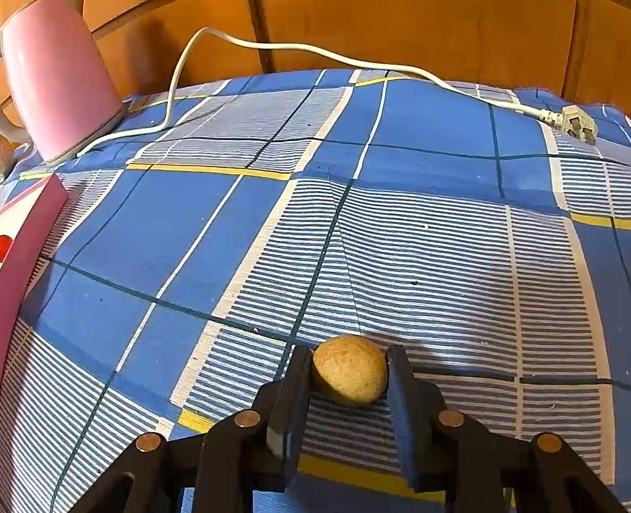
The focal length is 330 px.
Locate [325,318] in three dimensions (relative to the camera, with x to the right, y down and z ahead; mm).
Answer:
(4, 26, 138)

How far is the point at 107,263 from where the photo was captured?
0.182 metres

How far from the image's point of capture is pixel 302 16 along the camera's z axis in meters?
0.323

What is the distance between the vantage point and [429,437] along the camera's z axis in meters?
0.066

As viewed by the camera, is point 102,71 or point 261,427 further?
point 102,71

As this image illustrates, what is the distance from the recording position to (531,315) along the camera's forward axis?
0.395ft

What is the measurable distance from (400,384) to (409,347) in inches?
1.52

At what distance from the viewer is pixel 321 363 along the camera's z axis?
10.3cm

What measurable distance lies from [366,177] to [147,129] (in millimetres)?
262

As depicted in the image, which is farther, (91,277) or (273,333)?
(91,277)

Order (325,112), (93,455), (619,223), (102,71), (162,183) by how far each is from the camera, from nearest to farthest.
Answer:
(93,455), (619,223), (162,183), (325,112), (102,71)

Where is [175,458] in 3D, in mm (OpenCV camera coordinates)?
(-35, 48, 63)

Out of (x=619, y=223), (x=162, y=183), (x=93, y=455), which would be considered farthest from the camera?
(x=162, y=183)

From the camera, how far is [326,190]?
0.645 feet

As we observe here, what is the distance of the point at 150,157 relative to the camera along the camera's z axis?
26.4 cm

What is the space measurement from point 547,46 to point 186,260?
16.08 inches

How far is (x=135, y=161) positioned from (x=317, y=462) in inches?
11.17

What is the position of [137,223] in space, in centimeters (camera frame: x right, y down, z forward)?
(-12.3, -2.3, 20.4)

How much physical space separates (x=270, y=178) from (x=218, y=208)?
4.0cm

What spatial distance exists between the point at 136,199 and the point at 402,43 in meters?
0.319

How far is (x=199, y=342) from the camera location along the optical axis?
0.137m

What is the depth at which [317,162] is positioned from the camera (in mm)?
218

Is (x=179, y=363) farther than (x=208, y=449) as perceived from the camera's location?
Yes
